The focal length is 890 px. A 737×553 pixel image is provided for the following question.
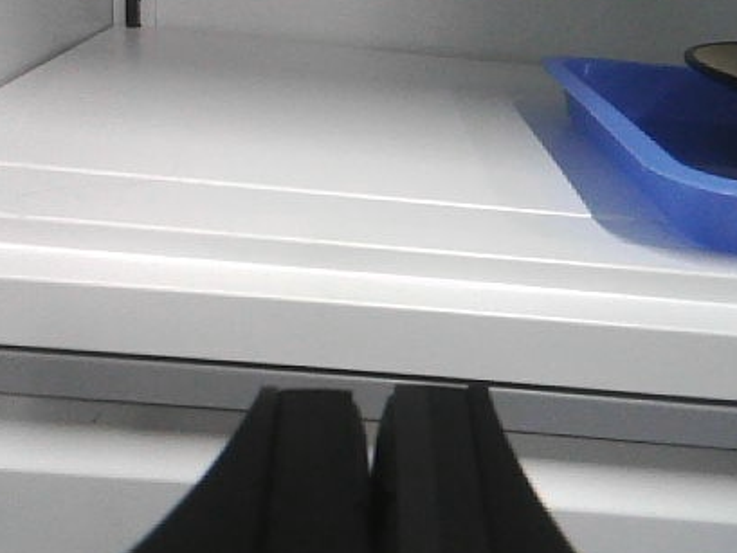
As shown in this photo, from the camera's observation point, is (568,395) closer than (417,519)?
No

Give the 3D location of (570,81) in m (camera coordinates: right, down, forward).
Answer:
(0.103, -0.099, 0.446)

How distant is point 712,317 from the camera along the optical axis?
0.288 meters

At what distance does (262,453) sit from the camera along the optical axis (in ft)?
0.319

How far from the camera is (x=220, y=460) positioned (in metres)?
0.095

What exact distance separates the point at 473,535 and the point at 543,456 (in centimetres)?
23.0

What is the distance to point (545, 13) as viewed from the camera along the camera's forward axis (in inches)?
26.43

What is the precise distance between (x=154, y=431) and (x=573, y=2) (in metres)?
0.504

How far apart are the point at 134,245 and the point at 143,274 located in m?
0.017

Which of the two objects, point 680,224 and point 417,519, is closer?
point 417,519

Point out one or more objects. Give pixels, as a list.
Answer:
- tray (667, 154)

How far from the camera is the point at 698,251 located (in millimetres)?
325

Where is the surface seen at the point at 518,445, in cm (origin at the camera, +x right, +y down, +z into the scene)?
(5.1, 5.7, 30.5)

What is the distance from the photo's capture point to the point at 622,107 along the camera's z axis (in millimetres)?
522

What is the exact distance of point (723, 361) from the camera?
28.6cm

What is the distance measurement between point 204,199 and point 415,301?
0.327 feet

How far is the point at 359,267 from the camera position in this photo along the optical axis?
0.971 ft

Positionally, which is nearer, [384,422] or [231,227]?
[384,422]
